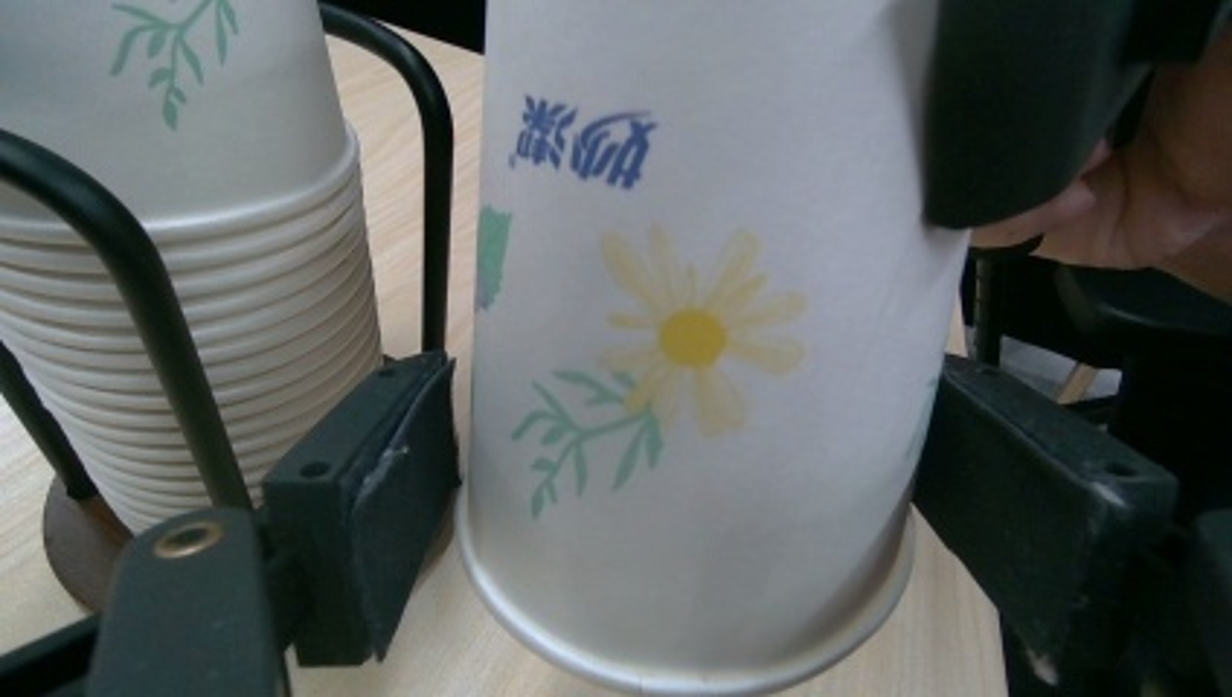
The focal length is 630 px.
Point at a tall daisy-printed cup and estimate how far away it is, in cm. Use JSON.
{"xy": [722, 271], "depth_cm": 5.5}
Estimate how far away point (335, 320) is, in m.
0.138
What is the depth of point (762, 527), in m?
0.065
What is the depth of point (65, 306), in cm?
10.7
